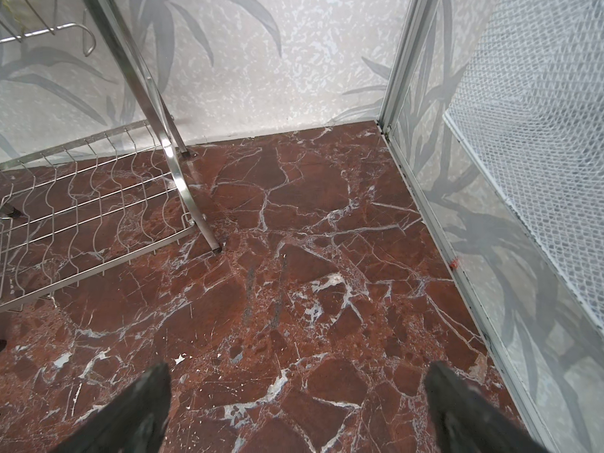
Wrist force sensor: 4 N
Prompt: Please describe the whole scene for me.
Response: The camera looks down at a corner with a reddish-brown, marble-patterned floor crossed by pale veins. The pale walls have a grey leaf pattern, with a metal wire rack on the left and a white textured panel at the upper right. Two dark, blurry gripper fingers show at the bottom edge.

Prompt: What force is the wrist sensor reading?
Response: The wrist force sensor reads 4 N.

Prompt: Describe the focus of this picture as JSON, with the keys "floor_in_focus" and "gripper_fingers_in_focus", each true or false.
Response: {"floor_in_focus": true, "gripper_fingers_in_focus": false}

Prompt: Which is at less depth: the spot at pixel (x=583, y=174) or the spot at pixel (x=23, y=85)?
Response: The spot at pixel (x=583, y=174) is in front.

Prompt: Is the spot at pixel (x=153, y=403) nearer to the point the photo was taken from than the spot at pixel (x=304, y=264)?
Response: Yes

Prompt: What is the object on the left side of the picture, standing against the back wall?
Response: A metal wire rack

